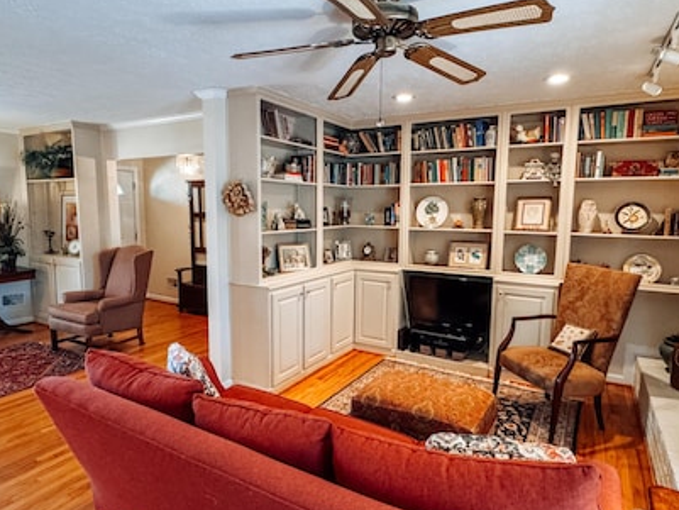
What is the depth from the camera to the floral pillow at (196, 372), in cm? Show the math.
Edges: (165, 360), (220, 393)
Physical span parallel to the image plane ~ 29.3 cm
Span in pixels = sqrt((220 - 165)**2 + (393 - 360)**2) = 64 px
Focal length ~ 430 px
Depth = focal length * physical span / span in pixels = 430 * 29.3 / 64 = 196.9 cm
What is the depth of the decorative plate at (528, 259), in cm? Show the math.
Edges: (513, 259), (547, 259)
Physical span parallel to the image plane ~ 30.9 cm
Span in pixels = 547 - 513 = 34 px
Depth = focal length * physical span / span in pixels = 430 * 30.9 / 34 = 390.8 cm
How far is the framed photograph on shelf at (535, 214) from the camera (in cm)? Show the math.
Edges: (514, 215), (552, 215)
Physical span parallel to the image plane ~ 33.0 cm
Span in pixels = 552 - 514 = 38 px
Depth = focal length * physical span / span in pixels = 430 * 33.0 / 38 = 373.4 cm
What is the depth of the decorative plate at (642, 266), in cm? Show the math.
Edges: (622, 268), (662, 268)
Physical span parallel to the image plane ~ 32.3 cm
Span in pixels = 662 - 622 = 40 px
Depth = focal length * physical span / span in pixels = 430 * 32.3 / 40 = 347.2 cm
